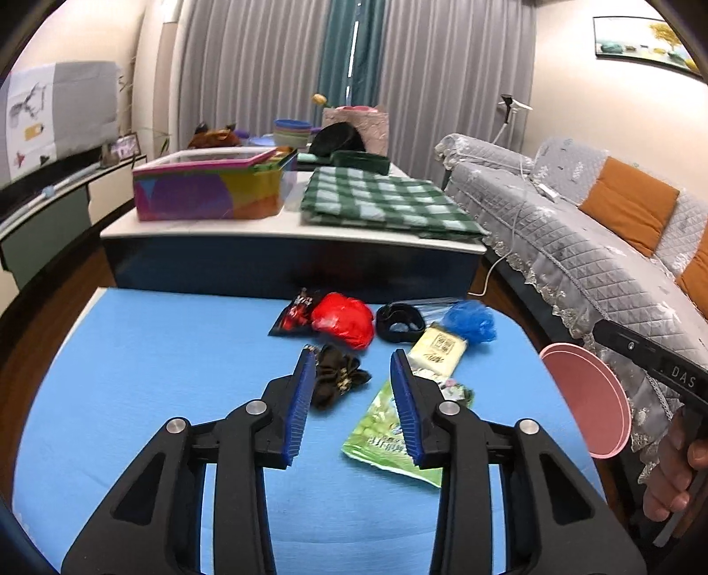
Between the spot at (x=487, y=222) and the spot at (x=438, y=136), which is further from where the shot was taken? Answer in a sentence.

Comparing the spot at (x=487, y=222) and the spot at (x=438, y=136), the more distant object is the spot at (x=438, y=136).

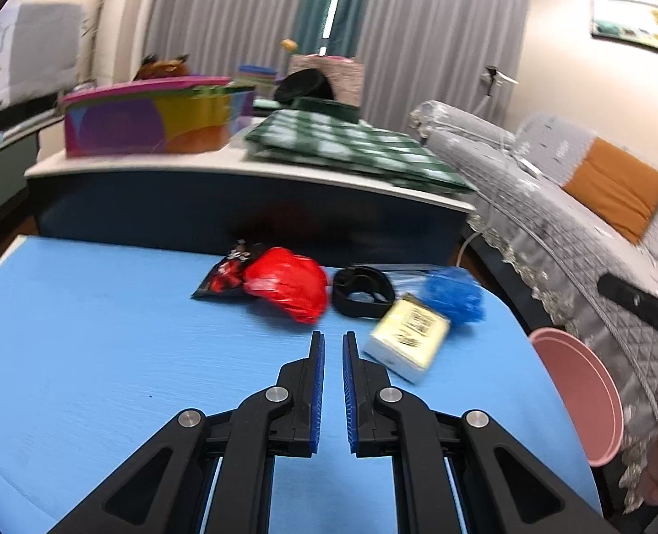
Between the spot at (x=520, y=65) and the spot at (x=257, y=175), which is further from where the shot was taken? Answer in a sentence.

Comparing the spot at (x=520, y=65) and the spot at (x=257, y=175), the more distant object is the spot at (x=520, y=65).

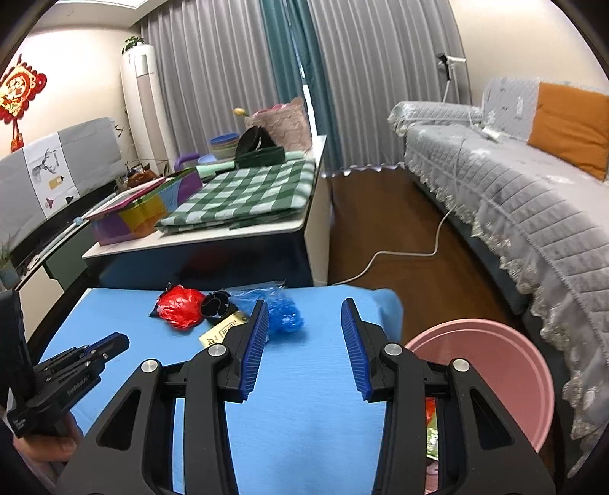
Between the spot at (x=446, y=221) and the spot at (x=358, y=296), which is further from where the shot was taken? Answer in a sentence.

Comparing the spot at (x=446, y=221) and the spot at (x=358, y=296), the more distant object is the spot at (x=446, y=221).

